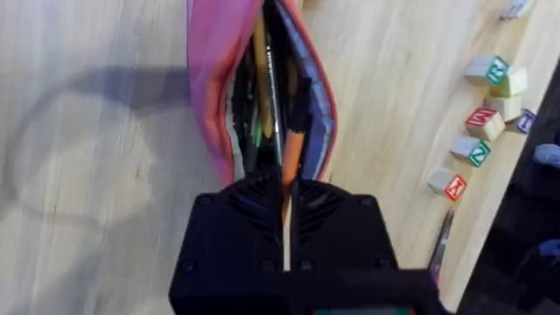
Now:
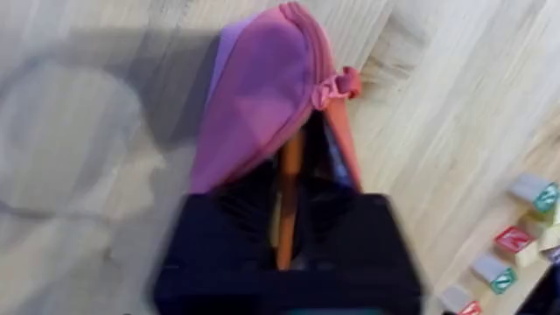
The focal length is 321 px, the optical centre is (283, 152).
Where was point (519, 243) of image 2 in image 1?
[485, 118]
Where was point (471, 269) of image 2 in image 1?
[451, 152]
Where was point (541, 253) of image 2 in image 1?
[506, 123]
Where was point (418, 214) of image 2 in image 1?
[390, 108]
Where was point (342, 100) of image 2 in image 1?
out of view
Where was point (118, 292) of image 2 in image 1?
[153, 206]
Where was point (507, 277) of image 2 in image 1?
[482, 150]
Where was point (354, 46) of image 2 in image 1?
out of view
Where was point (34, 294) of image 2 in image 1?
[88, 214]
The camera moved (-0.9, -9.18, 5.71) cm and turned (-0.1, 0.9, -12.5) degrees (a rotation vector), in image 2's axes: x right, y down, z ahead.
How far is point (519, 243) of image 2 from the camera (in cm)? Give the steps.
Match in image 1: (485, 118)
Lens distortion: small
Without the rotation = (485, 118) rotated by (0.1, -0.9, 12.5) degrees = (481, 161)
Disparity in y = 161 - 243 = -82 px
Pixels from centre = 161 - 152 = 9 px
Depth = (focal length * move down - pixels from centre * move ahead) / disparity = (321 * (-9.18) - 9 * 5.71) / (-82) = (-2946.78 - 51.39) / (-82) = -2998.17 / (-82) = 36.6 cm
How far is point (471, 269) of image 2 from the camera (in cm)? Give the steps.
Match in image 1: (451, 152)
Lens distortion: small
Without the rotation = (451, 152) rotated by (0.1, -0.9, 12.5) degrees = (441, 187)
Disparity in y = 187 - 269 = -82 px
Pixels from centre = 187 - 152 = 35 px
Depth = (focal length * move down - pixels from centre * move ahead) / disparity = (321 * (-9.18) - 35 * 5.71) / (-82) = (-2946.78 - 199.85) / (-82) = -3146.63 / (-82) = 38.4 cm
